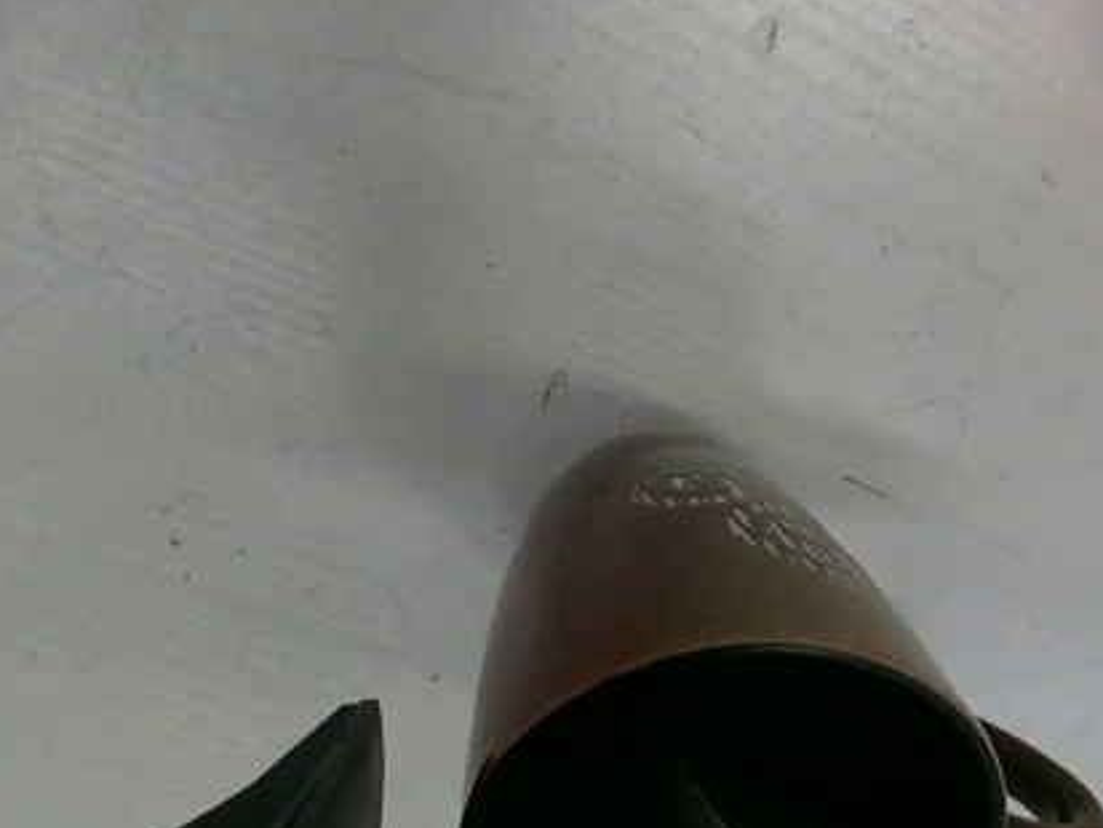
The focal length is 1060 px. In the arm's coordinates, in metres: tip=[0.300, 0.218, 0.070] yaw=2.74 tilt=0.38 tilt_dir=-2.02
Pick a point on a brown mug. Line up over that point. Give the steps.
Brown mug: at (685, 612)
Where the gripper would land: (497, 688)
Gap right in the picture ≈ 0.021 m
Gap up in the picture ≈ 0.024 m
Picture right, in the arm's axes = (cos(yaw), sin(yaw)) = (cos(2.74), sin(2.74)) = (-0.920, 0.391)
Picture up, in the arm's axes = (-sin(yaw), cos(yaw)) = (-0.391, -0.920)
Move = gap right × picture right + gap up × picture up = 0.021 × (-0.920, 0.391) + 0.024 × (-0.391, -0.920) = (-0.029, -0.014) m
New position = tip + move = (0.300, 0.218) + (-0.029, -0.014) = (0.271, 0.204) m
Length of the move = √((-0.029)² + (-0.014)²) = 0.032 m
Lined up already (within 0.02 m)? 0.032 ≥ 0.02, so no
